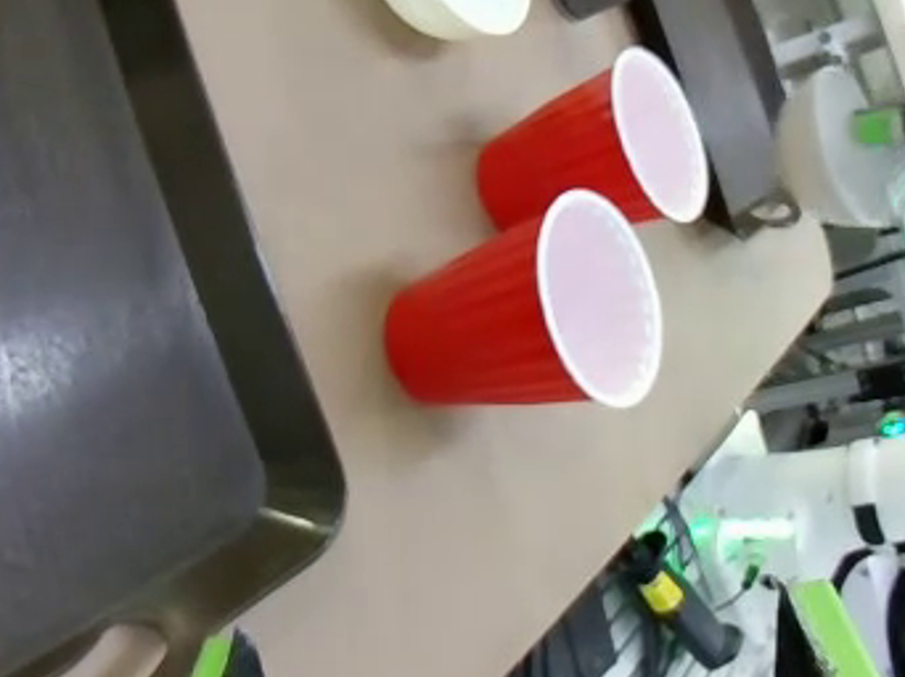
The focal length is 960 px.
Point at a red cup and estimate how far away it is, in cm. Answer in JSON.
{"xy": [541, 316], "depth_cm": 39.8}
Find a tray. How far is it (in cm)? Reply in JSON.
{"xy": [699, 22], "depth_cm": 88.2}
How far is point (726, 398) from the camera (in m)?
0.794
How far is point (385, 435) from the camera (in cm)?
46.6
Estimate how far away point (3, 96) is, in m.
0.339
